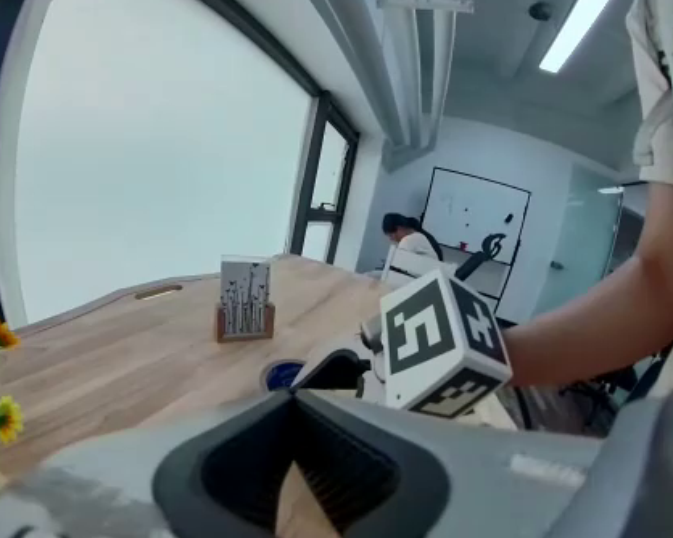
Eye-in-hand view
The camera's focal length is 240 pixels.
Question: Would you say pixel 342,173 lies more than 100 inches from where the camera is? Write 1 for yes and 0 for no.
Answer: 0

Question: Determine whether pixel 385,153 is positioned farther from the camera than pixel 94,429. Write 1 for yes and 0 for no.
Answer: 1

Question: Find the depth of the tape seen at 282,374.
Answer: 11.5 inches

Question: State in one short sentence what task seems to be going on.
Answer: Someone seems to be using hand-held grippers to handle things at a wooden table, though the exact goal isn't clear.

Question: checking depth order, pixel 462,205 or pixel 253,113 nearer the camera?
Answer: pixel 253,113

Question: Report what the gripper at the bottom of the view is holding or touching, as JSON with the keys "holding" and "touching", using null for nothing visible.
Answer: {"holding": null, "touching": null}

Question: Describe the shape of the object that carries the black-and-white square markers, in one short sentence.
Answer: It is roughly a cube with flat faces and trimmed edges.

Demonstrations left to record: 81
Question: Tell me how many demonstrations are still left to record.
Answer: 81 demonstrations

